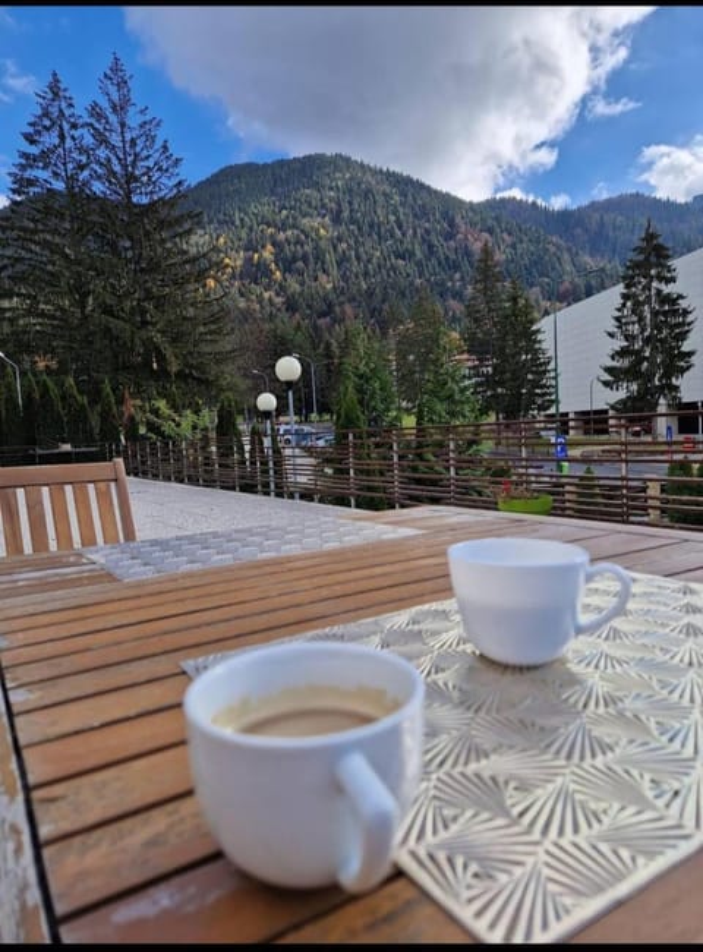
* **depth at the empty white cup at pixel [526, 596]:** 403 mm.
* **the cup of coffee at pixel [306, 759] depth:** 275 mm.
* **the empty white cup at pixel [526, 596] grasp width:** 95 mm.
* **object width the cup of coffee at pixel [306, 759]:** 87 mm.
